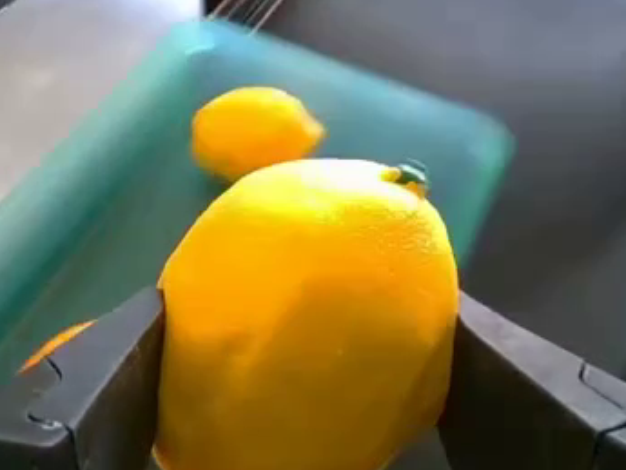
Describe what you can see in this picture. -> A gripper's dark jaws hold a large yellow fruit above a teal tray, with another yellow fruit lying in the tray and part of an orange object at the lower left.
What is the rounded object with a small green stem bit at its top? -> It looks like a lemon.
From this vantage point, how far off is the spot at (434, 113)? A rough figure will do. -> about 29 cm
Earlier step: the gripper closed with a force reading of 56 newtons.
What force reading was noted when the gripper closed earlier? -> 56 newtons
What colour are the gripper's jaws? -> Dark grey
